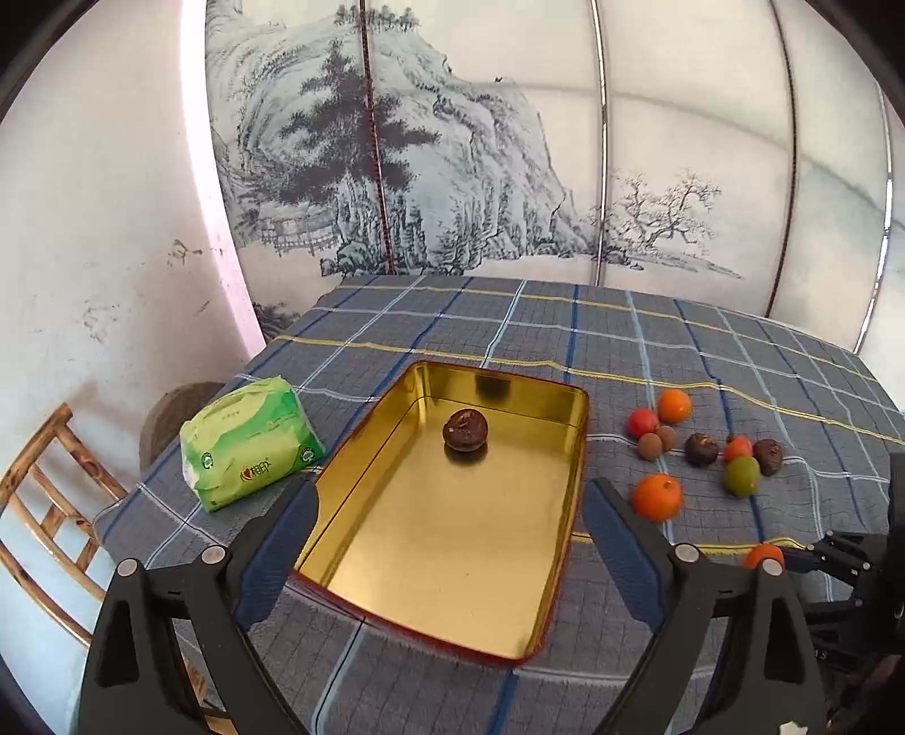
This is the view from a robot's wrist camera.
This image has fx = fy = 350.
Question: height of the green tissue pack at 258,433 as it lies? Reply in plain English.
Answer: It stands 68 millimetres high.

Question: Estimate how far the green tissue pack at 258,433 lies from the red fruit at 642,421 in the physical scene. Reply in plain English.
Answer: It's about 355 millimetres.

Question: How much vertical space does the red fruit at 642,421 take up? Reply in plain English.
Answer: Its top is 25 millimetres up.

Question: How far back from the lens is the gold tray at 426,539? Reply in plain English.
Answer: 246 millimetres or so.

